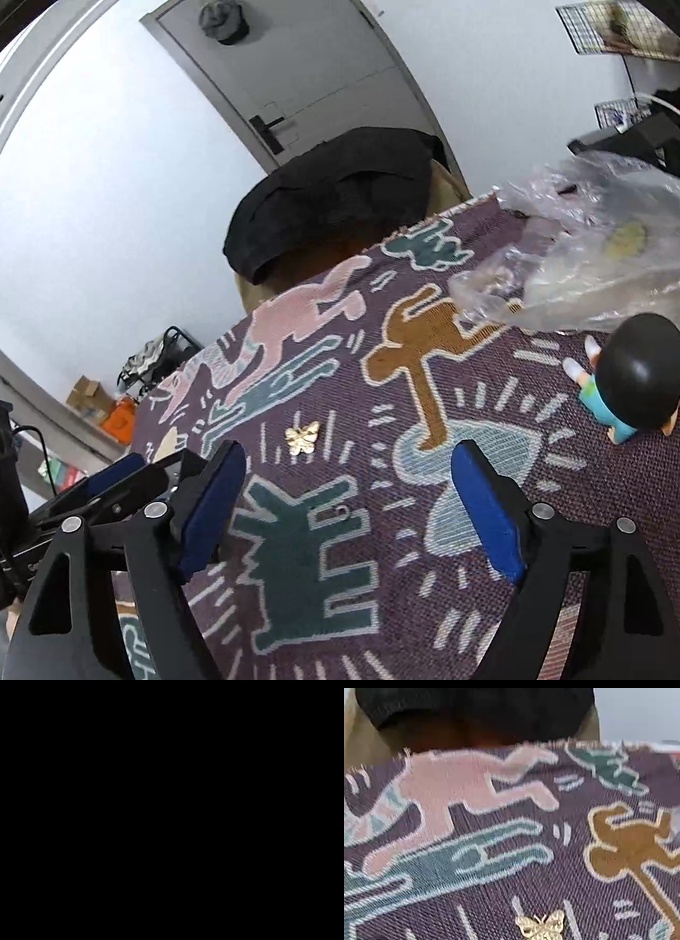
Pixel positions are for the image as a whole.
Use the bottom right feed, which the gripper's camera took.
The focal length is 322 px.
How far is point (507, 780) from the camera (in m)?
0.394
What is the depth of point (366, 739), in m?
0.434
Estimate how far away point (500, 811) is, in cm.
35.4
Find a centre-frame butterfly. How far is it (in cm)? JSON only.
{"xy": [540, 929], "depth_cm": 25.9}
